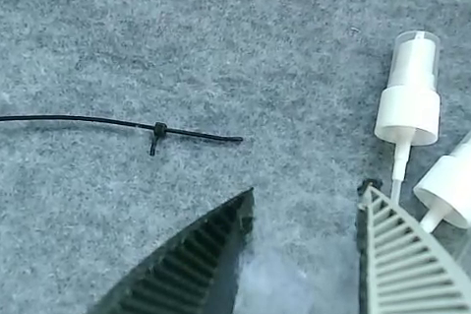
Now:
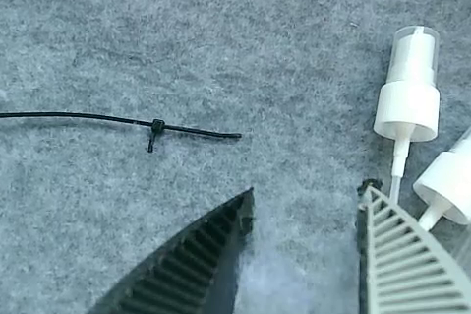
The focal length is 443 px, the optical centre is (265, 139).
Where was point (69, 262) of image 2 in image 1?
[71, 264]
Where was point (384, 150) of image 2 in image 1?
[385, 154]
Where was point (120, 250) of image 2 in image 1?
[122, 253]
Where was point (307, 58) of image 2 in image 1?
[308, 62]
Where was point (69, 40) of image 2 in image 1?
[72, 44]
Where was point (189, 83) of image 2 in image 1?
[191, 86]
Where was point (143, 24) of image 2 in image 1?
[145, 28]
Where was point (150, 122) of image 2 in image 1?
[153, 125]
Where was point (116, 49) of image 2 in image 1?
[119, 53]
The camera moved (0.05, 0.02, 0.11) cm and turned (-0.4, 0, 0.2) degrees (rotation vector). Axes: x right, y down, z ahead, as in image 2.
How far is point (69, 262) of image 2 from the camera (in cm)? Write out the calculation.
Same point in image 1: (71, 264)
Lens distortion: small
With the camera's turn undone = (71, 264) rotated by (0.4, 0, -0.2) degrees = (72, 261)
Parallax in x = 72 − 69 = 3 px, too small to triangulate
Estimated depth ≈ 17.6 cm
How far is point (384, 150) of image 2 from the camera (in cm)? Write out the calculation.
Same point in image 1: (385, 154)
Lens distortion: small
With the camera's turn undone = (385, 154) rotated by (0.4, 0, -0.2) degrees = (385, 150)
Parallax in x = 385 − 384 = 1 px, too small to triangulate
Estimated depth ≈ 17.7 cm
